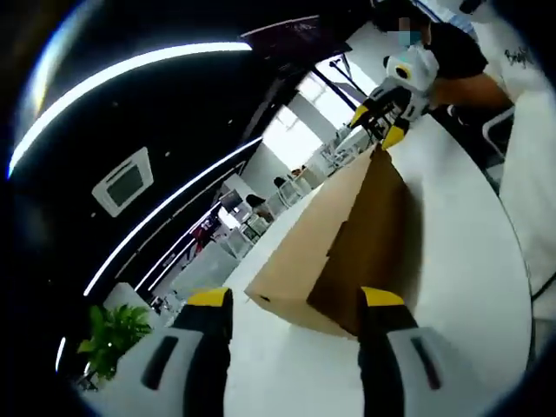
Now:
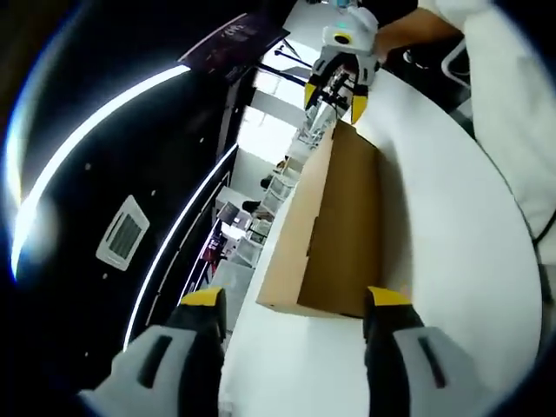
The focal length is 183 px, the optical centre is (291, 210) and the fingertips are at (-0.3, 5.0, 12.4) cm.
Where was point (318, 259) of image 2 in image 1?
[336, 262]
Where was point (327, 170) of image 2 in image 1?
[361, 187]
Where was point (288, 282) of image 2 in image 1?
[297, 278]
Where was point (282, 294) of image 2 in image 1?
[284, 290]
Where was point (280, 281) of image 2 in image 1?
[282, 276]
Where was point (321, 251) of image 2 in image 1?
[339, 256]
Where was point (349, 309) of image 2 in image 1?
[347, 321]
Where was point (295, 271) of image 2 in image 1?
[309, 268]
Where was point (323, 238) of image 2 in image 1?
[344, 245]
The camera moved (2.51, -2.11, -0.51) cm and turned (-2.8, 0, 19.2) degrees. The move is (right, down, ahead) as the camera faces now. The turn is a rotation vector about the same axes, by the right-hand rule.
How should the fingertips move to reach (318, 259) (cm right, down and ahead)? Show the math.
Match in image 1: (336, 262)
Lens distortion: small
Corrected for the turn = (336, 262) rotated by (2.8, 0, -19.2) degrees = (349, 235)
Shift in x = 349 - 318 = 31 px
Pixels from centre = 349 - 291 = 58 px
Depth = (focal length * move right - pixels from centre * move ahead) / shift = (183 * 2.51 - 58 * (-0.51)) / 31 = (459.33 - (-29.58)) / 31 = 488.91 / 31 = 15.8 cm
Right of the camera = (x - centre x) * depth / focal length = (318 - 291) * 15.8 / 183 = 2.3 cm
Down from the camera = (y - centre y) * depth / focal length = (259 - 210) * 15.8 / 183 = 4.2 cm
Offset = (right, down, depth) - fingertips = (2.3, 4.2, 15.8) - (-0.3, 5.0, 12.4) = (2.6, -0.8, 3.4) cm
Between the fingers? no
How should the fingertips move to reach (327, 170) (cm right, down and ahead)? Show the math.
Match in image 1: (361, 187)
Lens distortion: too large to triangulate
Depth by eye: about 20.7 cm
Right of the camera: about 4.3 cm
Down from the camera: about -4.7 cm
Offset = (right, down, depth) - fingertips = (4.3, -4.7, 20.7) - (-0.3, 5.0, 12.4) = (4.6, -9.7, 8.3) cm
Between the fingers? no
